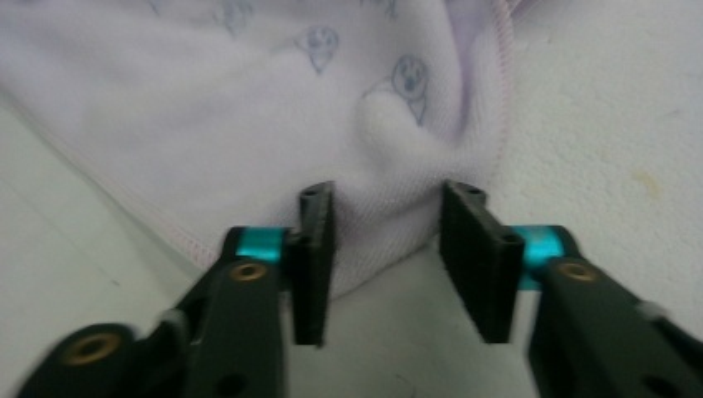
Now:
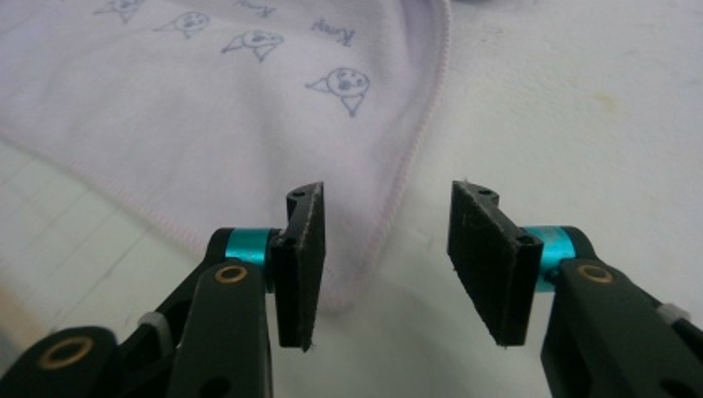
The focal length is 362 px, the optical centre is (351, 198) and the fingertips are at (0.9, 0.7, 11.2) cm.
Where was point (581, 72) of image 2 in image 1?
[612, 139]
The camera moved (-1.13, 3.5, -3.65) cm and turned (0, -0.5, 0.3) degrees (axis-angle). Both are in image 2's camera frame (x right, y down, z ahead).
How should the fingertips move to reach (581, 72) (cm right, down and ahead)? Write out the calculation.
In image 1: (612, 139)
Lens distortion: small
With the camera's turn undone = (612, 139) rotated by (0, 0.5, -0.3) degrees = (617, 137)
Parallax in y = 137 - 72 = 65 px
Pixels from centre = 137 - 198 = -61 px
Depth = (focal length · move down - pixels from centre · move ahead) / parallax = (362 · 3.5 - (-61) · (-3.65)) / 65 = (1267 - 222.65) / 65 = 1044.35 / 65 = 16.1 cm
Right of the camera = (x - centre x) · depth / focal length = (581 - 351) · 16.1 / 362 = 10.2 cm
Down from the camera = (y - centre y) · depth / focal length = (72 - 198) · 16.1 / 362 = -5.6 cm
Offset = (right, down, depth) - fingertips = (10.2, -5.6, 16.1) - (0.9, 0.7, 11.2) = (9.3, -6.3, 4.9) cm
Between the fingers? no
